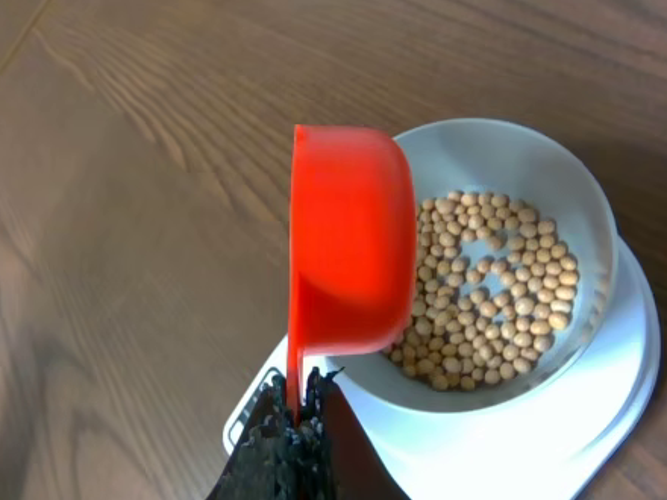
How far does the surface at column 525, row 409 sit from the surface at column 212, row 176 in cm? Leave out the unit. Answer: 29.0
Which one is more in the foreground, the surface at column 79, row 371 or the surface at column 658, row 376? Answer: surface at column 658, row 376
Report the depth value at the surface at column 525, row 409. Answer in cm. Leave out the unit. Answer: 20.6
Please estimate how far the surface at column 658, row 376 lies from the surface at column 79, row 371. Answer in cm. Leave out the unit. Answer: 39.9
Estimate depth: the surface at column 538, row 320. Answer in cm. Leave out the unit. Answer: 21.0
